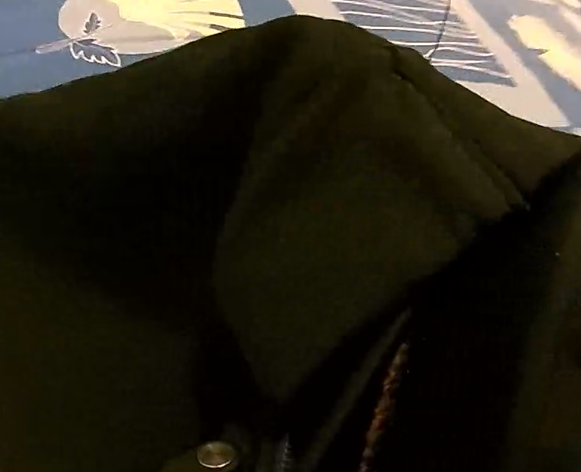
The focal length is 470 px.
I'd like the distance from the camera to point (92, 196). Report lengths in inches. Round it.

6 inches

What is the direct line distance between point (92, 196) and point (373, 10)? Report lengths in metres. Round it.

0.30 metres

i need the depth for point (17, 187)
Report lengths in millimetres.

163 millimetres

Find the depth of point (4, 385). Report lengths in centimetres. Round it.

13 centimetres

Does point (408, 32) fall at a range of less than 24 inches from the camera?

yep

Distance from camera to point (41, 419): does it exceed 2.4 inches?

yep

